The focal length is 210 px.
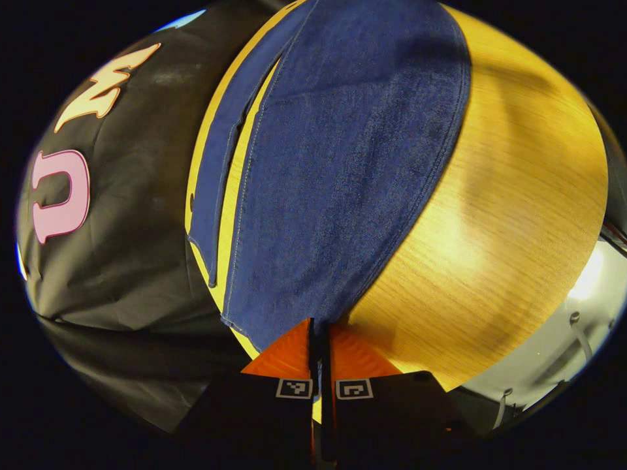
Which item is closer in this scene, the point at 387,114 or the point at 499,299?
the point at 499,299

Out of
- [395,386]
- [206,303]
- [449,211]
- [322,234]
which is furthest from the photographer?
[206,303]

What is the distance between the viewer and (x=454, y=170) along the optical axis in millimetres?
71

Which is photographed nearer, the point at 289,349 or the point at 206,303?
the point at 289,349

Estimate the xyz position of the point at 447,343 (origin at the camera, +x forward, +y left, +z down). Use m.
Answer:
(0.075, -0.066, 0.061)

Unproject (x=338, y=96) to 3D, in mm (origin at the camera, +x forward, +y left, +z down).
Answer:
(111, -15, -106)

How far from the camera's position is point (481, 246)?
6.5cm

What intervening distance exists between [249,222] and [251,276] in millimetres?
65

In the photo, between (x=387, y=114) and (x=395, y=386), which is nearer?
(x=395, y=386)

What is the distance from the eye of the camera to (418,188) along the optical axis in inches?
3.31

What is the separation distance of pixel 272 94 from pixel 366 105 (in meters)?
0.127

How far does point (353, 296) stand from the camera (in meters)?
0.117

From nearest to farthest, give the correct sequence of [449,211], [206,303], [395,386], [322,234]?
[395,386] < [449,211] < [322,234] < [206,303]

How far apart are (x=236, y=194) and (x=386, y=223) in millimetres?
191

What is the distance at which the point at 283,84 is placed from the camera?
15.2 centimetres

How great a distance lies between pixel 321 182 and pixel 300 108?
0.079 meters

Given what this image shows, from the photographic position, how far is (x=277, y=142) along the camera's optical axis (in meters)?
0.161

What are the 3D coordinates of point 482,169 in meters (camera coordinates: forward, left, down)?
(0.061, -0.069, -0.031)

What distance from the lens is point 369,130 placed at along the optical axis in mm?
99

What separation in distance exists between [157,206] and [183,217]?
0.106m

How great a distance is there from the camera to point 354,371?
0.071 m

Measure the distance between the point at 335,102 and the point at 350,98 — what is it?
0.013 m

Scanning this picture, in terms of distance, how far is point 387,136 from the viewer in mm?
92
